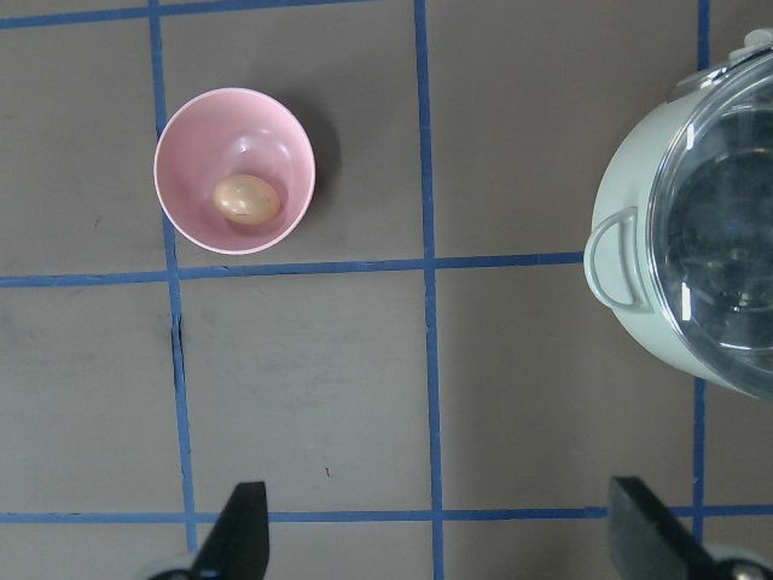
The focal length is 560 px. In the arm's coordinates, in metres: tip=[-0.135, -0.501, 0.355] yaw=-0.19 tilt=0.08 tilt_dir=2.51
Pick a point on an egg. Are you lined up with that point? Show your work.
Egg: at (248, 202)
Spot straight below the gripper: (430, 326)
Error right in the image ≈ -0.154 m
Error up in the image ≈ 0.111 m
Image right, in the arm's axes = (cos(yaw), sin(yaw)) = (cos(-0.19), sin(-0.19)) = (0.982, -0.189)
Image up, in the arm's axes = (-sin(yaw), cos(yaw)) = (0.189, 0.982)
Move = error right × image right + error up × image up = -0.154 × (0.982, -0.189) + 0.111 × (0.189, 0.982) = (-0.130, 0.138) m
Target = tip + move = (-0.135, -0.501) + (-0.130, 0.138) = (-0.265, -0.363) m
Distance to move = √((-0.130)² + 0.138²) = 0.190 m
Lined up (within 0.02 m)? 0.190 ≥ 0.02, so no
